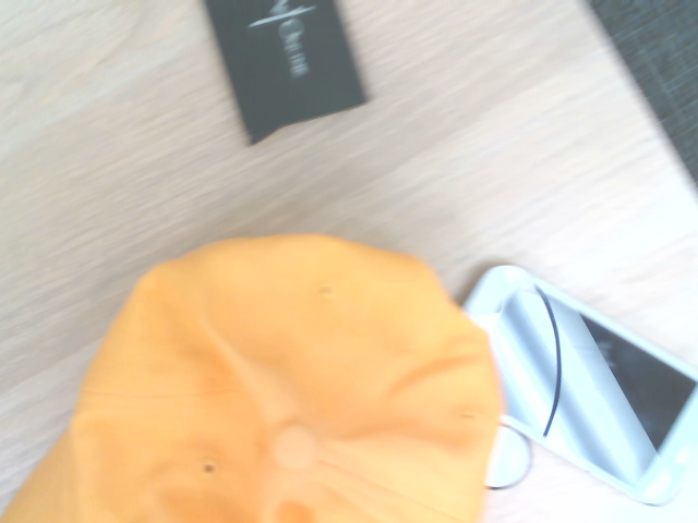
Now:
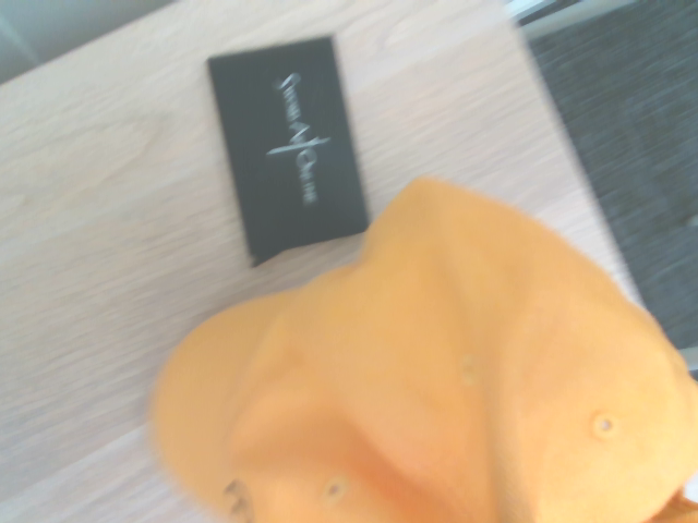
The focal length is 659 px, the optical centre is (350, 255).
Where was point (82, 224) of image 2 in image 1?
[81, 110]
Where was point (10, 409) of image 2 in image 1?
[30, 288]
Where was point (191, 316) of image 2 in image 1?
[191, 197]
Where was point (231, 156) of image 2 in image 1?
[219, 31]
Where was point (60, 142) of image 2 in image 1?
[54, 28]
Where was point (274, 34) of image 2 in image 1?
out of view
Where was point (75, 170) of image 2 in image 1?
[70, 56]
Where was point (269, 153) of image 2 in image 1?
[251, 25]
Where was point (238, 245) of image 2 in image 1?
[232, 124]
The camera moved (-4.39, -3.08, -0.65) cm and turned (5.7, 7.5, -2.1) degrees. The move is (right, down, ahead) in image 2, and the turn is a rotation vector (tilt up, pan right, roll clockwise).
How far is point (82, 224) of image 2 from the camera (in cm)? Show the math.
Same point in image 1: (81, 110)
Lens distortion: small
Corrected for the turn = (81, 110) rotated by (-5.7, -7.5, 2.1) degrees = (-15, 159)
Parallax in x = -15 - 82 = -97 px
Pixels from centre = -15 - 350 = -365 px
Depth = (focal length * move right - pixels from centre * move ahead) / parallax = (659 * (-4.39) - (-365) * (-0.65)) / (-97) = (-2893.01 - 237.25) / (-97) = -3130.26 / (-97) = 32.3 cm
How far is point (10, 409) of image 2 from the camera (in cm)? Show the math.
Same point in image 1: (30, 288)
Lens distortion: small
Corrected for the turn = (30, 288) rotated by (-5.7, -7.5, 2.1) degrees = (-91, 345)
Parallax in x = -91 - 10 = -101 px
Pixels from centre = -91 - 350 = -441 px
Depth = (focal length * move right - pixels from centre * move ahead) / parallax = (659 * (-4.39) - (-441) * (-0.65)) / (-101) = (-2893.01 - 286.65) / (-101) = -3179.66 / (-101) = 31.5 cm
